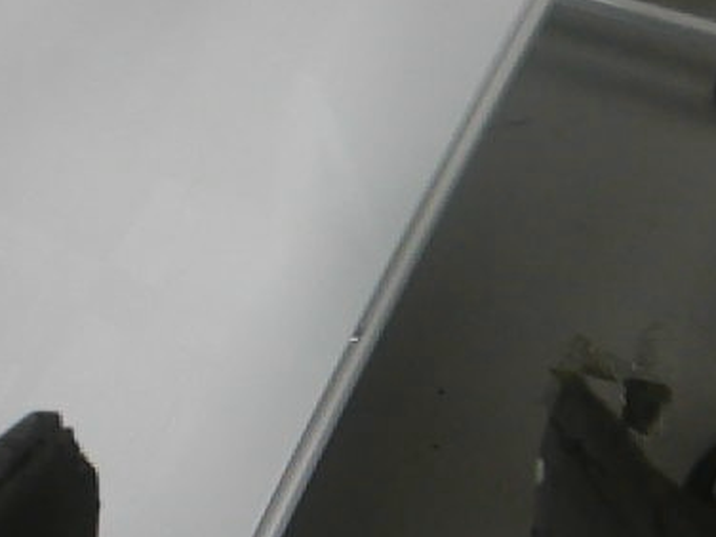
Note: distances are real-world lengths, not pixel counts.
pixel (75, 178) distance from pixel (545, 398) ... 84.1 cm.
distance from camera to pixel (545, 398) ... 111.8 cm.
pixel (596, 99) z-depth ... 124.2 cm.
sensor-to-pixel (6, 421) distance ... 37.2 cm.
